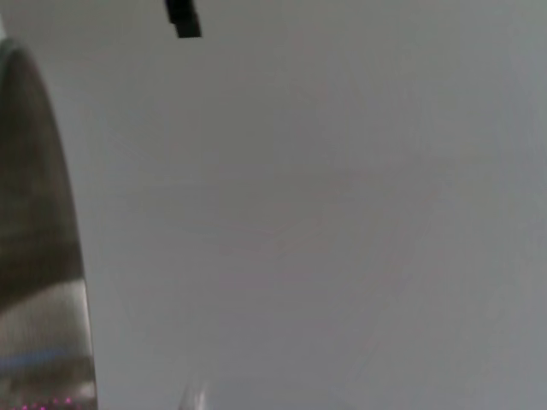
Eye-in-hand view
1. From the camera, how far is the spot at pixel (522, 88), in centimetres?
Close to 58.6 centimetres.
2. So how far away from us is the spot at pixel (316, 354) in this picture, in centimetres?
Roughly 50.5 centimetres from the viewpoint.
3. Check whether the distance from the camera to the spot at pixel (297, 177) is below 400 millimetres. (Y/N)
N
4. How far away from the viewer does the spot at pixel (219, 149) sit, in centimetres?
Roughly 59.7 centimetres.
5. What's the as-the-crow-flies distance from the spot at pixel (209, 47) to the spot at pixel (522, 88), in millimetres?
I'd say 349 millimetres.
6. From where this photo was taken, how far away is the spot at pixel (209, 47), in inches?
It's roughly 21.5 inches from the lens.
